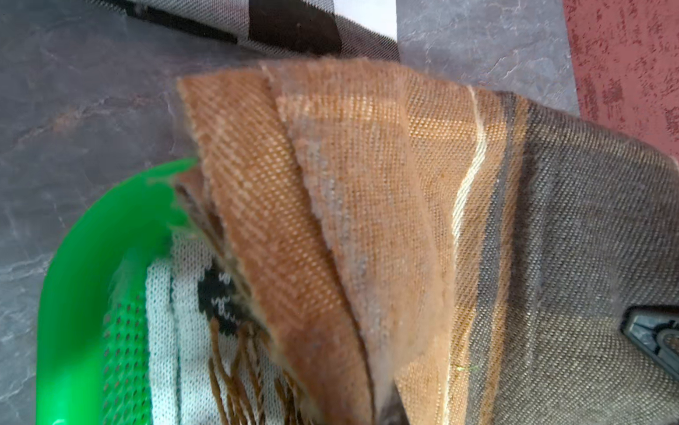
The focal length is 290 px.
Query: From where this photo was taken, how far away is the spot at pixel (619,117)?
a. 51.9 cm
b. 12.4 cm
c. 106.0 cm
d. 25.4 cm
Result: a
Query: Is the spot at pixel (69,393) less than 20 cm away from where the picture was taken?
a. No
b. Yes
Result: b
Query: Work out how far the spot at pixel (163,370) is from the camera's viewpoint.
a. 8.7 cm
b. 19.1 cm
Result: b
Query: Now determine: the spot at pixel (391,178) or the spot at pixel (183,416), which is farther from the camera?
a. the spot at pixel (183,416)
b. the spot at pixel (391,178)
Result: a
